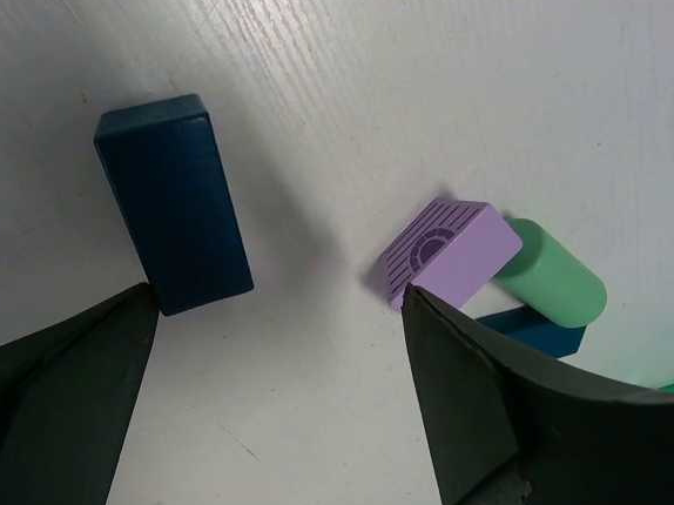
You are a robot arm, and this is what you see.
Query: If you push the lilac block near [458, 243] toward the centre of the photo, on which side of it are you, left or right?
Result: right
Query: To help someone find the dark blue block near [159, 154], should I tell them to look left of the lilac block near [458, 243] in the image?
Result: yes
